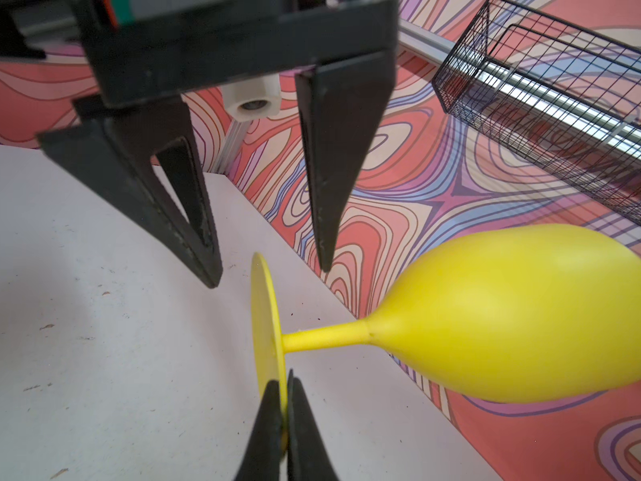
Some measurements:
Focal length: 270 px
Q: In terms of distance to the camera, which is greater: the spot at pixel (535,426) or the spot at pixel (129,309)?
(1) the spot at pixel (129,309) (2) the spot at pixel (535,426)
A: (2)
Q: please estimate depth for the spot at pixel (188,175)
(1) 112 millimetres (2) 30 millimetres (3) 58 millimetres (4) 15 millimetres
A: (1)
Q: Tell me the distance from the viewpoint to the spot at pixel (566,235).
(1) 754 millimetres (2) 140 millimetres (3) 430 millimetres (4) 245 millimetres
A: (2)
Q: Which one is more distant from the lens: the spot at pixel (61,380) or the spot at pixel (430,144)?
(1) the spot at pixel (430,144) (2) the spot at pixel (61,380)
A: (1)
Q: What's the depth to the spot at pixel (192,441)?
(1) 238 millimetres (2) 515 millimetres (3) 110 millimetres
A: (1)
